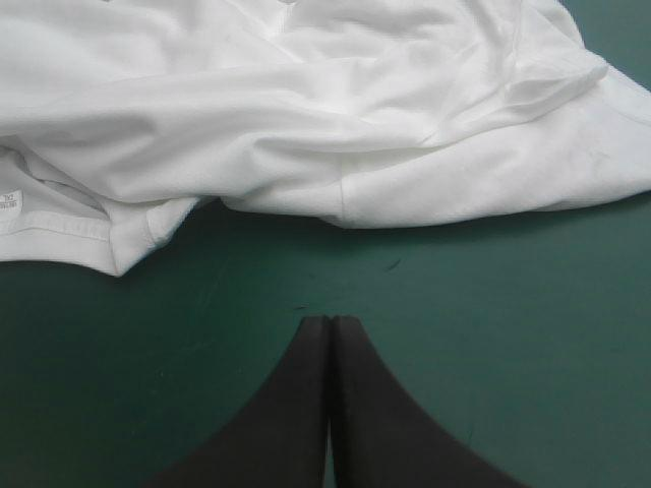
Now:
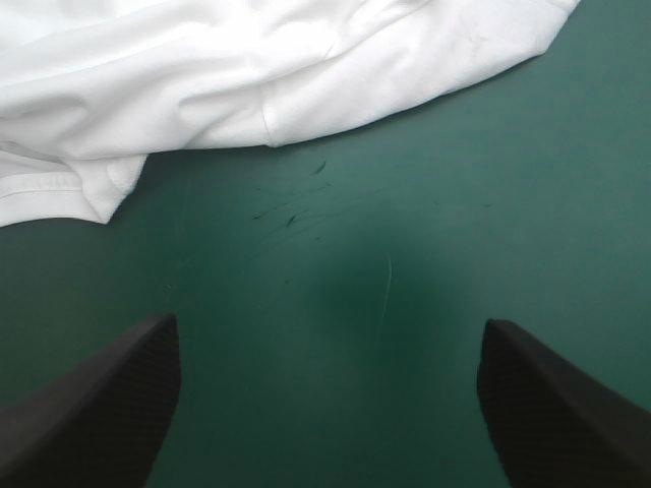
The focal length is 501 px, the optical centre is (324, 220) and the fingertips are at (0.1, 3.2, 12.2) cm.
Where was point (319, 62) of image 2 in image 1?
[413, 148]
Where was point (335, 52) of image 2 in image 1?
[432, 143]
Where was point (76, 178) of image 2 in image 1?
[107, 227]
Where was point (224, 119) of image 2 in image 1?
[296, 181]
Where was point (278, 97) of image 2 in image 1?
[360, 172]
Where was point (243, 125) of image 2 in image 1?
[316, 190]
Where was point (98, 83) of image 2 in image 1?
[177, 109]
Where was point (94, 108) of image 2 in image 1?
[162, 137]
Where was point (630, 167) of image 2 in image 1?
out of view
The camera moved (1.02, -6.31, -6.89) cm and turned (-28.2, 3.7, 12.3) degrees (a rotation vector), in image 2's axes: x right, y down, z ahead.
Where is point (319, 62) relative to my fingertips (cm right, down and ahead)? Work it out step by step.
Match in image 1: (413, 148)
Lens distortion: small
With the camera's turn undone = (413, 148) rotated by (28.2, -3.7, -12.3) degrees = (344, -165)
Disparity in y = -165 - 62 = -227 px
Pixels from centre = -165 - 220 = -385 px
Depth = (focal length * move down - pixels from centre * move ahead) / disparity = (501 * (-6.31) - (-385) * (-6.89)) / (-227) = (-3161.31 - 2652.65) / (-227) = -5813.96 / (-227) = 25.6 cm
Right of the camera = (x - centre x) * depth / focal length = (319 - 324) * 25.6 / 501 = -0.3 cm
Down from the camera = (y - centre y) * depth / focal length = (62 - 220) * 25.6 / 501 = -8.1 cm
From the fingertips = (right, down, depth) - fingertips = (-0.3, -8.1, 25.6) - (0.1, 3.2, 12.2) = (-0.4, -11.3, 13.4) cm
Between the fingers? no
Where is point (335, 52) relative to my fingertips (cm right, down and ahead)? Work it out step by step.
Match in image 1: (432, 143)
Lens distortion: small
With the camera's turn undone = (432, 143) rotated by (28.2, -3.7, -12.3) degrees = (366, -177)
Disparity in y = -177 - 52 = -229 px
Pixels from centre = -177 - 220 = -397 px
Depth = (focal length * move down - pixels from centre * move ahead) / disparity = (501 * (-6.31) - (-397) * (-6.89)) / (-229) = (-3161.31 - 2735.33) / (-229) = -5896.64 / (-229) = 25.7 cm
Right of the camera = (x - centre x) * depth / focal length = (335 - 324) * 25.7 / 501 = 0.6 cm
Down from the camera = (y - centre y) * depth / focal length = (52 - 220) * 25.7 / 501 = -8.6 cm
From the fingertips = (right, down, depth) - fingertips = (0.6, -8.6, 25.7) - (0.1, 3.2, 12.2) = (0.5, -11.8, 13.5) cm
Between the fingers? no
